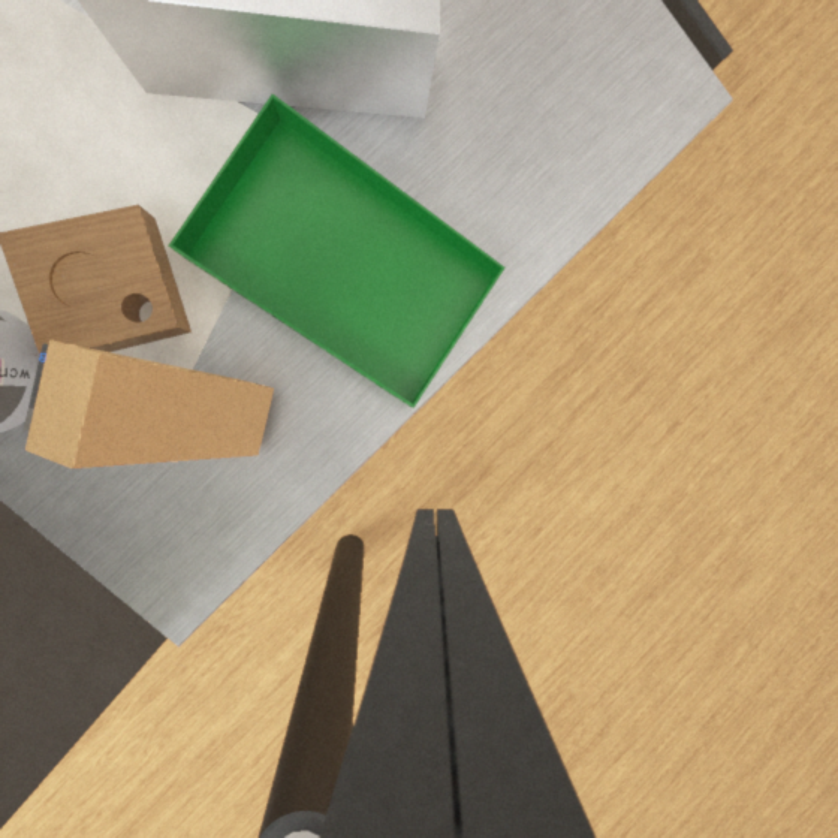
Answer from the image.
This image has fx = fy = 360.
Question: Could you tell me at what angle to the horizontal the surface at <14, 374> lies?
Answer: 88°

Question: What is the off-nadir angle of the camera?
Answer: 7°

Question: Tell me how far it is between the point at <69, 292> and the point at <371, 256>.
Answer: 10.5 inches

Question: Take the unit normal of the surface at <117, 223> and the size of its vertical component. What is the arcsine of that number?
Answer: 90°

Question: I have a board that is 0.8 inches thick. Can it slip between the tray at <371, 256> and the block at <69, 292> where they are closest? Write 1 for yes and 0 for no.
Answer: 0

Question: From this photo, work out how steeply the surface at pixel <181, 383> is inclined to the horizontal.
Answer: 67°

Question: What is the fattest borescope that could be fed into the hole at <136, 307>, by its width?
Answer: 1.0 inches

